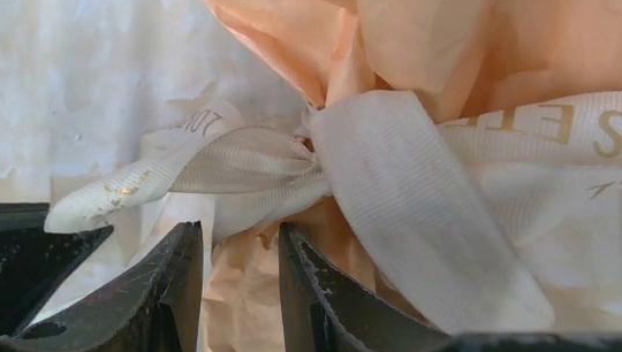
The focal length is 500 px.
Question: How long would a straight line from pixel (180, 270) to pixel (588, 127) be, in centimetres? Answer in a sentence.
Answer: The actual distance between pixel (180, 270) and pixel (588, 127) is close to 9.4 centimetres.

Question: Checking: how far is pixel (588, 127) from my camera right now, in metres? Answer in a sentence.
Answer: In this image, the depth of pixel (588, 127) is roughly 0.115 metres.

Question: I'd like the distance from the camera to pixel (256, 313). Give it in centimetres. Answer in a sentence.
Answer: The distance between the lens and pixel (256, 313) is 15.5 centimetres.

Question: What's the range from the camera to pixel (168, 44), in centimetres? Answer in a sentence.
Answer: Pixel (168, 44) has a depth from the camera of 21.0 centimetres.

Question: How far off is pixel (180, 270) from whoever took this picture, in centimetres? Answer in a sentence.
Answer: The depth of pixel (180, 270) is 10.5 centimetres.

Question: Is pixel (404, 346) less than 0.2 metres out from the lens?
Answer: Yes

